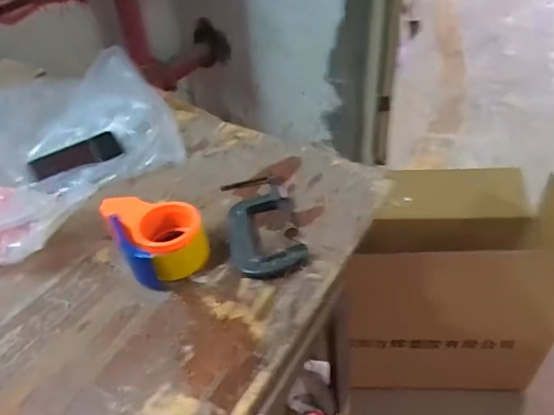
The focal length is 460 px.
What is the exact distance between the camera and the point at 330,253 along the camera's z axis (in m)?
0.573

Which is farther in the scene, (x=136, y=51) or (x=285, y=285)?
(x=136, y=51)

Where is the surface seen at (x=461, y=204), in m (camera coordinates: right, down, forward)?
(0.467, -0.007, 1.173)

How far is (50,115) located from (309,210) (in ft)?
1.608

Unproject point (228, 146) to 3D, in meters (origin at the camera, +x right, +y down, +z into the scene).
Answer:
(-0.081, -0.102, 0.759)

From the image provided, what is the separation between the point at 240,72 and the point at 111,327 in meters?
1.290

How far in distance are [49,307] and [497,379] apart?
3.327ft

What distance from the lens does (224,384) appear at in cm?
45.7

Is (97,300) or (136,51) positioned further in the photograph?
(136,51)

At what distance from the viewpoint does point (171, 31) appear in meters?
1.611

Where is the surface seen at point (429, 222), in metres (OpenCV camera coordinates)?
(0.396, 0.040, 1.195)

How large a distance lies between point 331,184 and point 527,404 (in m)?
0.867

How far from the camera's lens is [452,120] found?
6.407 ft

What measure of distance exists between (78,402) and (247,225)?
0.277 metres

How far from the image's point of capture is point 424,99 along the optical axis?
2105mm

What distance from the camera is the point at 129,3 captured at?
129.1cm

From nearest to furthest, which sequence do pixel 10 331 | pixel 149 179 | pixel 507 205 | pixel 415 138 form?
pixel 10 331 < pixel 149 179 < pixel 507 205 < pixel 415 138

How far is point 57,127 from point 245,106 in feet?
3.253

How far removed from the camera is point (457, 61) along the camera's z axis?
248.9 centimetres

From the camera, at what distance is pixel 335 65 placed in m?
1.446

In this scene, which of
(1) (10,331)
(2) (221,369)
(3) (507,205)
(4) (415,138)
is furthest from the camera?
(4) (415,138)

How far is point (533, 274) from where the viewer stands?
1039mm

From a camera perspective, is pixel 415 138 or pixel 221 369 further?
pixel 415 138
